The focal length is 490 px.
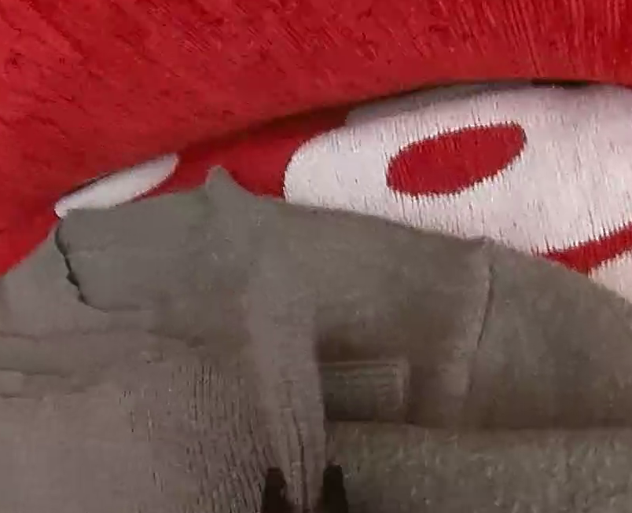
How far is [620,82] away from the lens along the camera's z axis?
126 millimetres

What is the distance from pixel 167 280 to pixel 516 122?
0.142m

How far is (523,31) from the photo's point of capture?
0.116 metres

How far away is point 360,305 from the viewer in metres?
0.137

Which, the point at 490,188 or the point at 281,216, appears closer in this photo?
the point at 490,188

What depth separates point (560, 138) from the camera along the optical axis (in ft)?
0.437

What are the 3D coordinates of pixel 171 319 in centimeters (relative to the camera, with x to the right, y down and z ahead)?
(-5.5, 2.3, 17.9)

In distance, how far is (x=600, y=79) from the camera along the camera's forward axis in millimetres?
127

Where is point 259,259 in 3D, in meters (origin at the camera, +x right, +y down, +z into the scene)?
(-0.019, 0.001, 0.161)

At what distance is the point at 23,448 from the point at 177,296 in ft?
0.366

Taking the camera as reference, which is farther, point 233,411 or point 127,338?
point 127,338

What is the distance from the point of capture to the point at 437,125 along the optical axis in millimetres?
151

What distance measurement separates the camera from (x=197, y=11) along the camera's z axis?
4.83 inches

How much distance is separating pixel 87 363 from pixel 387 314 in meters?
0.140

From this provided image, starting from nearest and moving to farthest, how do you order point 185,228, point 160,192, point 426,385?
point 426,385, point 185,228, point 160,192

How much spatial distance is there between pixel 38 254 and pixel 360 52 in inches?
8.78

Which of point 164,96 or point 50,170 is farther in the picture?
point 50,170

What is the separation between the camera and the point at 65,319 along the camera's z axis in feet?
0.718

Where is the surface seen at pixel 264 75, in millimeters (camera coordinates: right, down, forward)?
(-16, -62, 155)

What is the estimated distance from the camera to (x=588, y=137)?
0.130m

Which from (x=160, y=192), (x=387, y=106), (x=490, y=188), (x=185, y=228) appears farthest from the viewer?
(x=160, y=192)

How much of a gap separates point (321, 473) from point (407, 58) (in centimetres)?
12.1

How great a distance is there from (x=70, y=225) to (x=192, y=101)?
123mm
